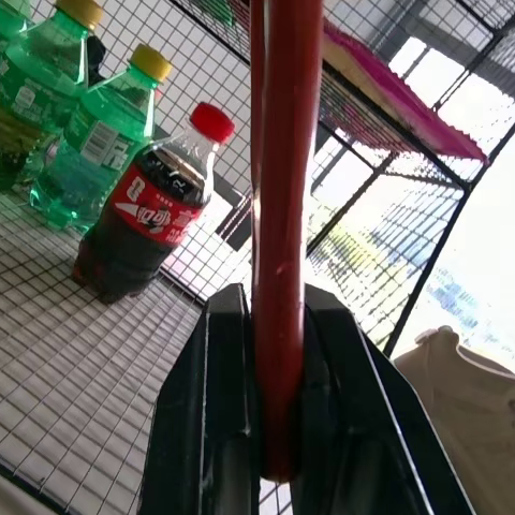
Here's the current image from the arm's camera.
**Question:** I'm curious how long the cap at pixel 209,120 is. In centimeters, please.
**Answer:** about 2.8 cm

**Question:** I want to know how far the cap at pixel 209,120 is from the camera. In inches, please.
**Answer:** about 10.5 in

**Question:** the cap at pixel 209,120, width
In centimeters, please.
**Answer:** about 1.9 cm

